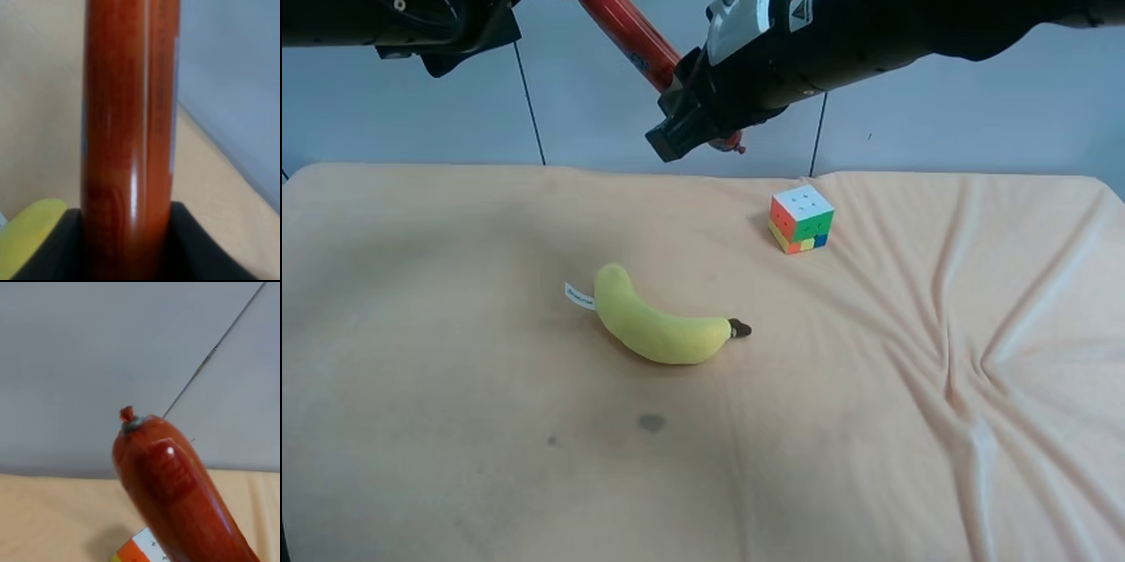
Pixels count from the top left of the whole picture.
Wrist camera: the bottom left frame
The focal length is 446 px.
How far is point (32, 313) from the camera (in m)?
0.39
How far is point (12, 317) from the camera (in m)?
0.39
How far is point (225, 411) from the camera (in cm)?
61.2
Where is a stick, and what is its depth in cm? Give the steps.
Position in the image: (184, 500)
Edge pixels: (154, 534), (219, 495)
Apparent size = √((219 − 154)² + (534 − 495)²) = 76 px
True size ≈ 2.7 cm
Depth = focal length × true size ÷ apparent size = 446 × 2.7 ÷ 76 = 15.8 cm
